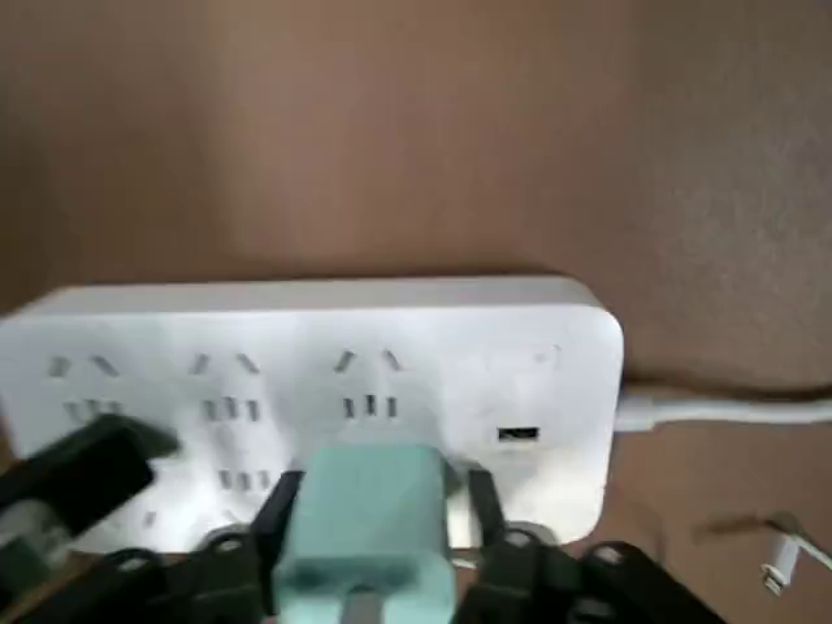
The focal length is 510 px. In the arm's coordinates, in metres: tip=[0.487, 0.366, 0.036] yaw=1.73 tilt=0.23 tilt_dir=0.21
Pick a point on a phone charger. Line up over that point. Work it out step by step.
Phone charger: pixel (369, 525)
Going straight down, the gripper lands at: (390, 490)
Offset right in the image: about -0.002 m
Offset up in the image: about 0.018 m (as if seen from straight overhead; perspective puts the point's pixel below the landing spot)
Image right, in the arm's axes = (cos(yaw), sin(yaw)) = (cos(1.73), sin(1.73)) = (-0.159, 0.987)
Image up, in the arm's axes = (-sin(yaw), cos(yaw)) = (-0.987, -0.159)
Move = offset right * image right + offset up * image up = -0.002 * (-0.159, 0.987) + 0.018 * (-0.987, -0.159) = (-0.017, -0.005) m
Target = tip + move = (0.487, 0.366) + (-0.017, -0.005) = (0.470, 0.361) m
Distance to move = sqrt((-0.017)^2 + (-0.005)^2) = 0.018 m
Already lined up (within 0.02 m)? 0.018 < 0.02, so yes
